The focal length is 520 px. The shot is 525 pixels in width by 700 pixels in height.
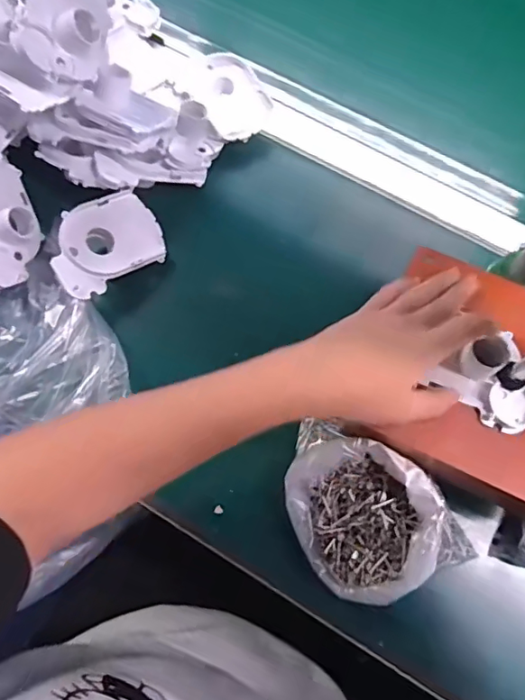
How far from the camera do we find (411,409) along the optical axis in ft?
1.069

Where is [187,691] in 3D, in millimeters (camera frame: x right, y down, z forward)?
(-48, 216, 328)

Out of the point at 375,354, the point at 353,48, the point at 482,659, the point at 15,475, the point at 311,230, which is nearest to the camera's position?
the point at 15,475

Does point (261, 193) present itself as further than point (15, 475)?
Yes

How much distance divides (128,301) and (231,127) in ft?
0.644

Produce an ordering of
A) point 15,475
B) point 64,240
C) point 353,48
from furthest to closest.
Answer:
point 353,48 → point 64,240 → point 15,475

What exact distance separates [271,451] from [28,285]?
0.822 ft

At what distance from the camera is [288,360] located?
322 mm

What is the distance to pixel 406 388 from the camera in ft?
1.062

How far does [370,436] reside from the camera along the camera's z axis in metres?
0.370

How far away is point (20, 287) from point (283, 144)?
27.3 cm

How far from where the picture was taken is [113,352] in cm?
43.2

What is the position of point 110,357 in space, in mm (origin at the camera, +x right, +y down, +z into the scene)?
(-125, 6, 430)

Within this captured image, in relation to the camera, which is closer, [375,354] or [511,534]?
[375,354]

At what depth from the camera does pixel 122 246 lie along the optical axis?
454 mm

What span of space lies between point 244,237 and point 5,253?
200 mm

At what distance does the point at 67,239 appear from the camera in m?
0.431

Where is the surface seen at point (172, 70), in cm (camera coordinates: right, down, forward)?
(-8.7, -27.2, 51.1)

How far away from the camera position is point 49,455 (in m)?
0.294

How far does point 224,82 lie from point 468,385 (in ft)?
1.184

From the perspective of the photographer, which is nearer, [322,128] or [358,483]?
[358,483]

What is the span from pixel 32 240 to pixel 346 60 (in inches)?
25.42

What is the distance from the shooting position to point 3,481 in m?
0.281
